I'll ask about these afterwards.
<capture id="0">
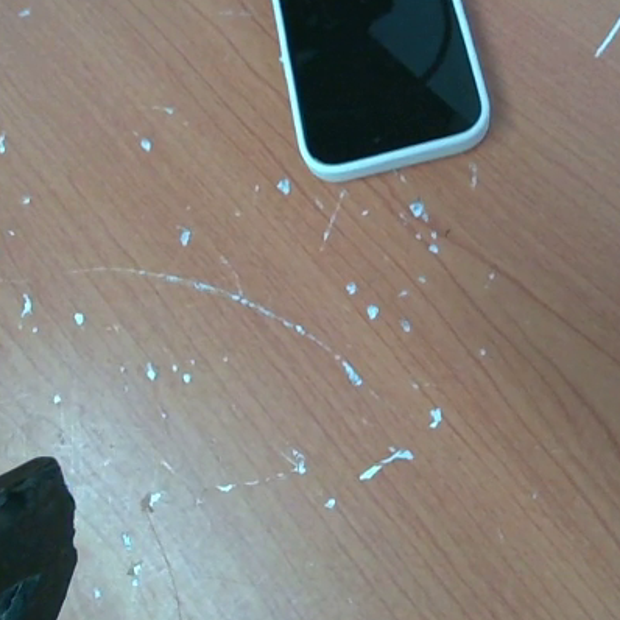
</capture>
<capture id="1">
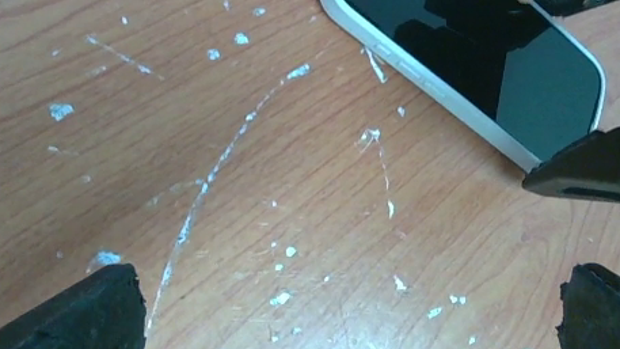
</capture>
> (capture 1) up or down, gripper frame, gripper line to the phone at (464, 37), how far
0.1cm up.
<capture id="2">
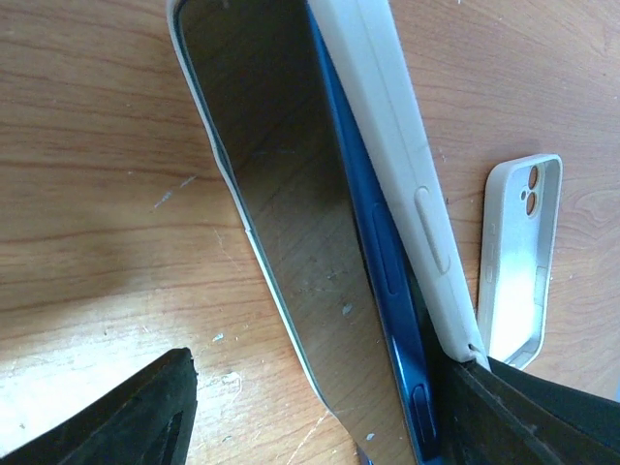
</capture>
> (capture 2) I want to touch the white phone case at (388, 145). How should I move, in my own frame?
1.1cm to the right; 5.9cm up; 1.4cm back.
